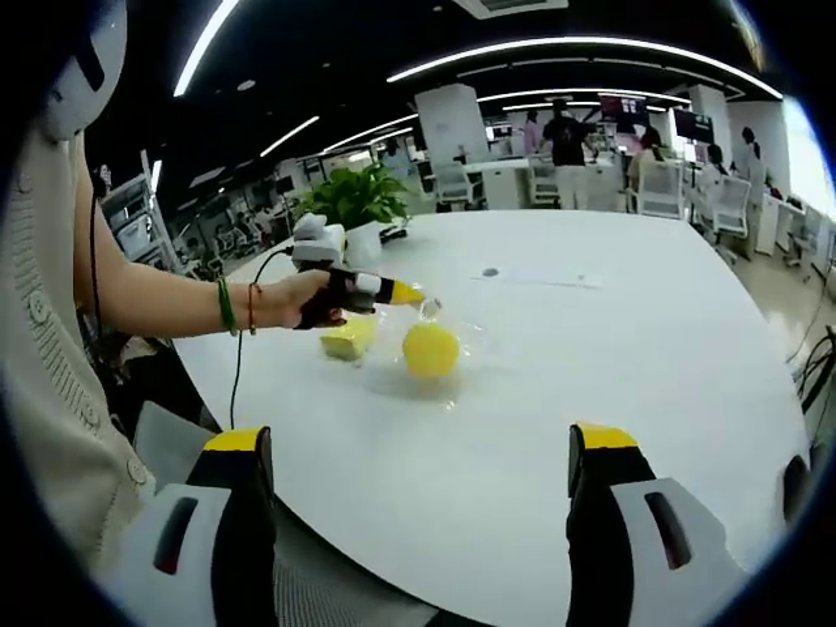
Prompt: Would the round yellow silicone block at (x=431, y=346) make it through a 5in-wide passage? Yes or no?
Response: yes

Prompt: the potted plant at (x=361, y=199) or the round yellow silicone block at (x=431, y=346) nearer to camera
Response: round yellow silicone block

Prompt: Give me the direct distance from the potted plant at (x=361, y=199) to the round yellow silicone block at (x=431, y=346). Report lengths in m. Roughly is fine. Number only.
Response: 0.58

